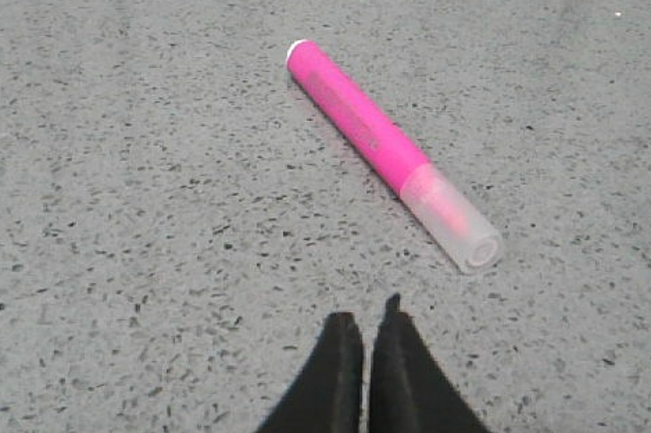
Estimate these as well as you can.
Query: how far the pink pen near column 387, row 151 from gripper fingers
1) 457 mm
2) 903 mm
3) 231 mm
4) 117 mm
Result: 4) 117 mm
